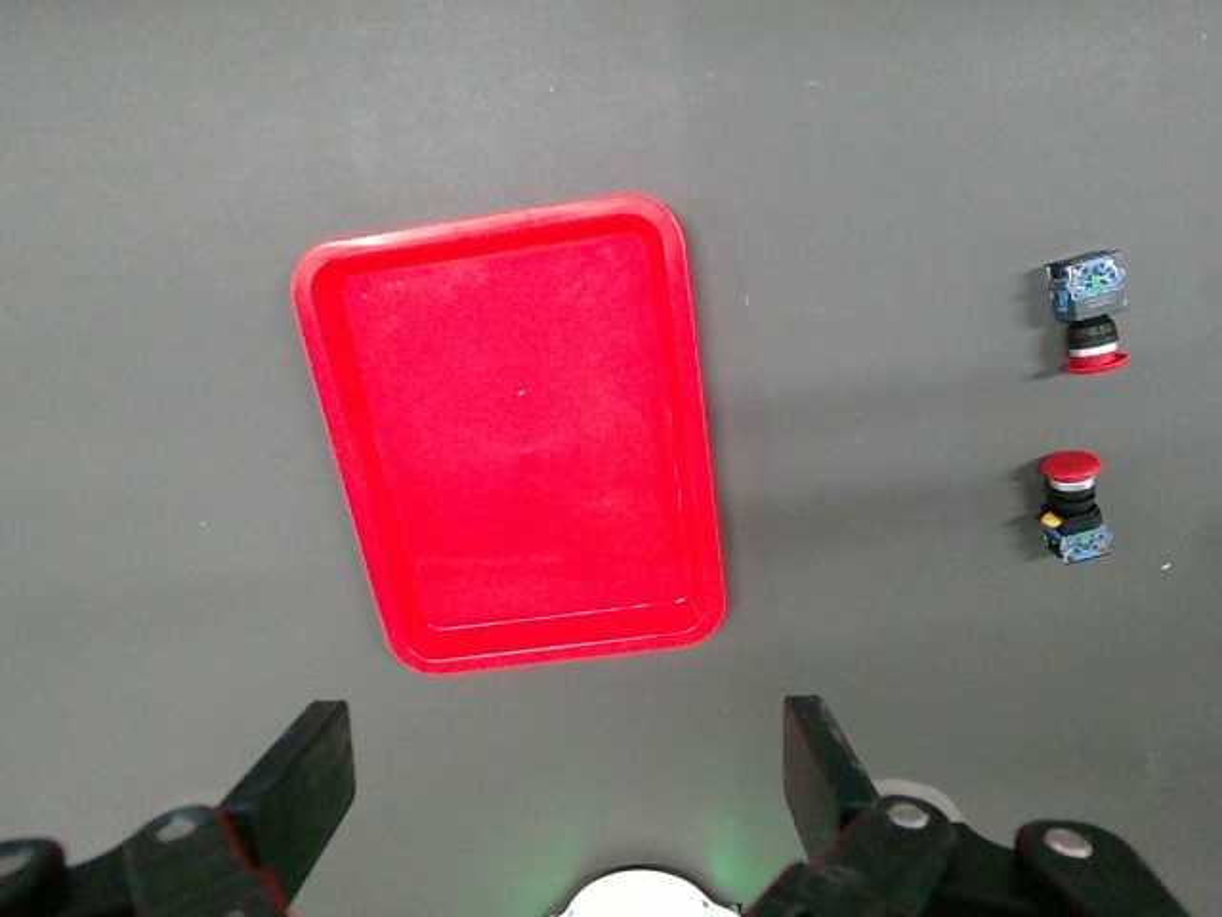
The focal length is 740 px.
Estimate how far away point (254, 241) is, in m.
0.51
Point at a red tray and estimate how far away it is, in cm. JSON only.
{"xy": [503, 362], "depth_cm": 53.2}
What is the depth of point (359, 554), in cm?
58.5
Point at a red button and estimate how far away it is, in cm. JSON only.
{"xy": [1075, 467], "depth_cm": 52.9}
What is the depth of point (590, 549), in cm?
57.8
